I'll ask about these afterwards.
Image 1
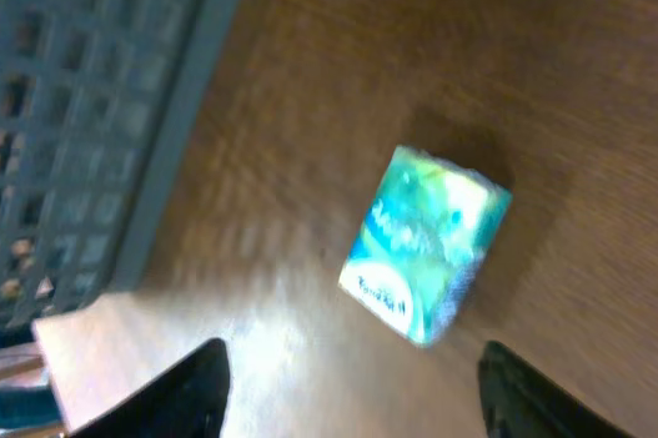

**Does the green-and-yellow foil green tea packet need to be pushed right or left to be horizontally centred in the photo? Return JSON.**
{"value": "left"}

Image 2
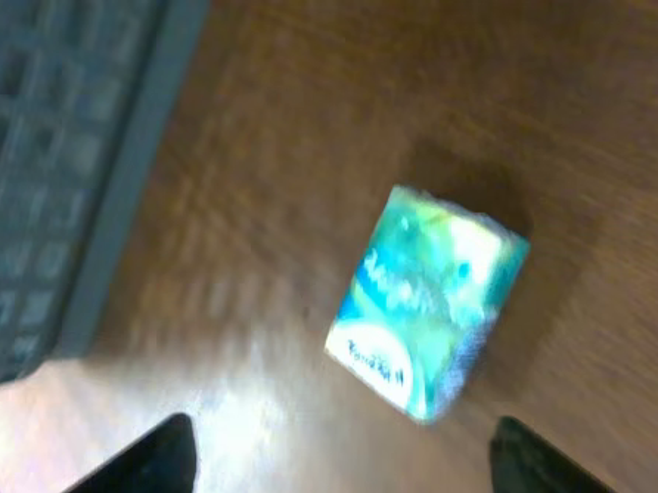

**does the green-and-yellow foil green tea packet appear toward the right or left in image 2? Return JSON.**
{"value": "right"}

